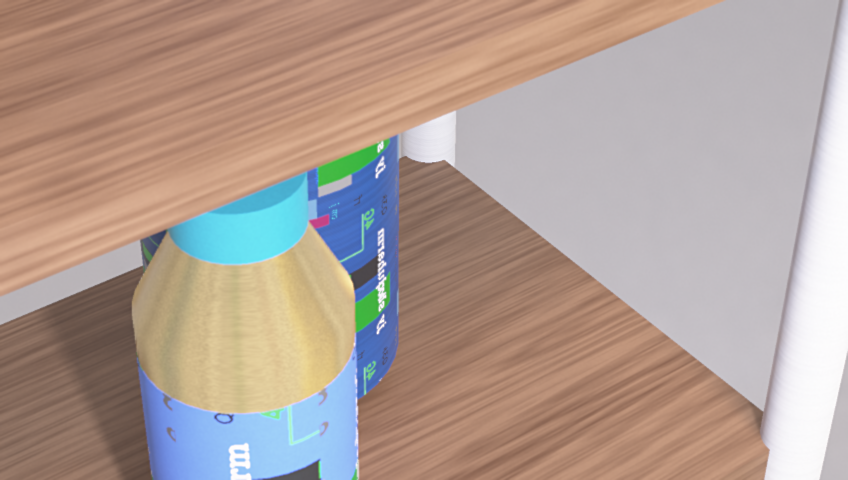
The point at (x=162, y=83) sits 29.6 centimeters from the camera.
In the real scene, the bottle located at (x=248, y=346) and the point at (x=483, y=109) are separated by 207.5 centimeters, point to point.
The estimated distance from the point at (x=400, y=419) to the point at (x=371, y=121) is 17.8 centimeters.
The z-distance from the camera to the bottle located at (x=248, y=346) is 36.1 centimeters.
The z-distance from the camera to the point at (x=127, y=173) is 27.5 centimeters.
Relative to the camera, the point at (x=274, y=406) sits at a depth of 36.9 centimeters.
